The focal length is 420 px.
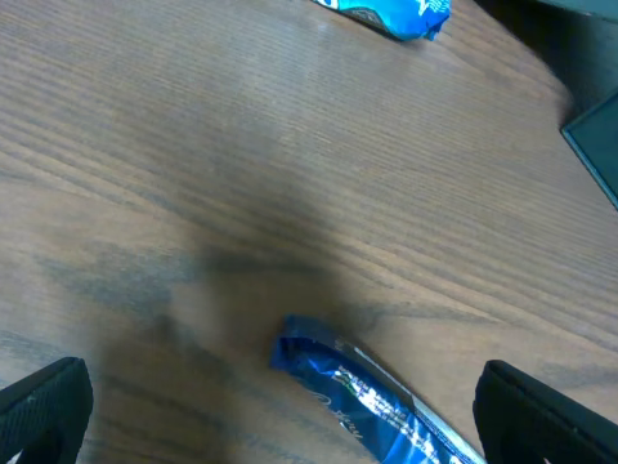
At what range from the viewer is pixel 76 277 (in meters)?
0.178

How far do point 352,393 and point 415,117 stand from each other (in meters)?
0.181

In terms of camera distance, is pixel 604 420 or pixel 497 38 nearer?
pixel 604 420

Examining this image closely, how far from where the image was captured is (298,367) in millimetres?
176

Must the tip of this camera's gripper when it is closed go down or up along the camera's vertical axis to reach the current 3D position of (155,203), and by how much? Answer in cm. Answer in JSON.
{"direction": "up", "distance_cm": 4.8}

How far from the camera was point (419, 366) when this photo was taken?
0.212 m

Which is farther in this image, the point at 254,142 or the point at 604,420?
the point at 254,142

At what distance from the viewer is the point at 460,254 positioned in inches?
9.67

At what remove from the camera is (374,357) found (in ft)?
0.678

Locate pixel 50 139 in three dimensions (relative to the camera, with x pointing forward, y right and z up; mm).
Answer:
(197, -128, 46)

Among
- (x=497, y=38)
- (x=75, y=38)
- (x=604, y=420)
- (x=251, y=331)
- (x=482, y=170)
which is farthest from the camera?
(x=497, y=38)

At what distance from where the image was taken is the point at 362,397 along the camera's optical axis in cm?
17.4

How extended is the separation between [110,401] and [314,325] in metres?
0.094

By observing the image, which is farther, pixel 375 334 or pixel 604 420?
pixel 375 334

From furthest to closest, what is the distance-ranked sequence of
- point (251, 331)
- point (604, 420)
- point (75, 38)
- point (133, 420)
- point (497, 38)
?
point (497, 38)
point (75, 38)
point (251, 331)
point (133, 420)
point (604, 420)

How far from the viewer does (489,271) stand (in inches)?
9.75

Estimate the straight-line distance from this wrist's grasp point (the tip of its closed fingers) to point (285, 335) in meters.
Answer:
0.087

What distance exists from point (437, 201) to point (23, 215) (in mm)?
219

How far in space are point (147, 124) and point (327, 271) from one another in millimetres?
123

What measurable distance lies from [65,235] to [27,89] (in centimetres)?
8.4

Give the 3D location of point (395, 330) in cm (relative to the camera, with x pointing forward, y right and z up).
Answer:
(21.6, 4.4, -5.0)

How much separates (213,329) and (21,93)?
15.5 cm

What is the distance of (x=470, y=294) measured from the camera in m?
0.237

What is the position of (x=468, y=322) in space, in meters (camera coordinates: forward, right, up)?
(0.230, 0.085, -0.049)

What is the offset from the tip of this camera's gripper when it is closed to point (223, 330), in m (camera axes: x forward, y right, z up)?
(0.095, -0.032, -0.011)

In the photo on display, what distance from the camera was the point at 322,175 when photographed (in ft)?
0.780

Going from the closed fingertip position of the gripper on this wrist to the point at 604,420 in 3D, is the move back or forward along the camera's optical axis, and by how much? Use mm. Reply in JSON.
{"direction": "back", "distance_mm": 26}
